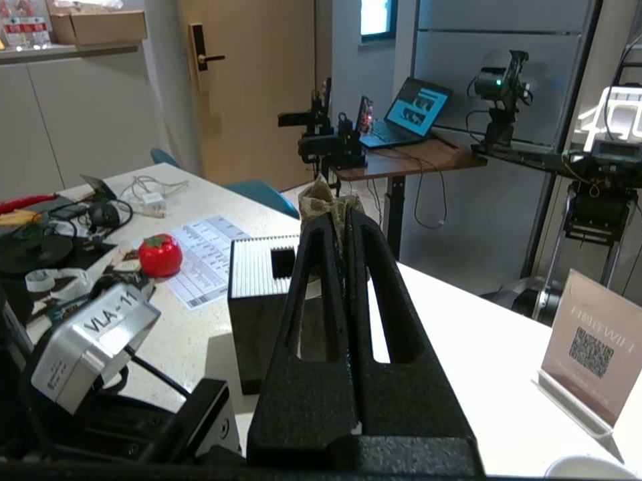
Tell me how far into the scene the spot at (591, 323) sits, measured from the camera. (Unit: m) Around 0.484 m.
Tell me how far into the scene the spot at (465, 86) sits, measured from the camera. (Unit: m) Around 1.682 m.
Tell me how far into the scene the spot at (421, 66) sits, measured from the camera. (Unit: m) Around 1.802 m.
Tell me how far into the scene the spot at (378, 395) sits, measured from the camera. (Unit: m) Around 0.075 m.
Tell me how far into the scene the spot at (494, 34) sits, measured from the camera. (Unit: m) Around 1.561 m.
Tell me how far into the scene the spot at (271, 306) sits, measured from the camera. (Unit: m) Around 0.480 m.
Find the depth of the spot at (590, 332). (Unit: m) Maybe 0.486 m.
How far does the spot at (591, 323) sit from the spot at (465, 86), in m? Close to 1.408 m.
